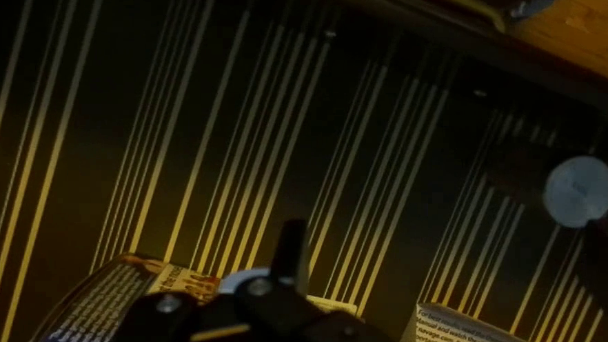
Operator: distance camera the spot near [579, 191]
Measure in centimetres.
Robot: 27.5 centimeters.
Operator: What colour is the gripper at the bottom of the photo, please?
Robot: The gripper is mostly black.
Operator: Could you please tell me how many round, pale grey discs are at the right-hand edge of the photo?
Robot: There is one round, pale grey disc at the right-hand edge.
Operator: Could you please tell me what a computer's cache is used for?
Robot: Quick access to frequently used data
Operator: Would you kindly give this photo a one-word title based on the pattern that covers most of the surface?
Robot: Stripes
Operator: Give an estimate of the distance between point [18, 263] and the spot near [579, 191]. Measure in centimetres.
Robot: 36.9 centimeters.
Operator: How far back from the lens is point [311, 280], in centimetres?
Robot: 37.9 centimeters.
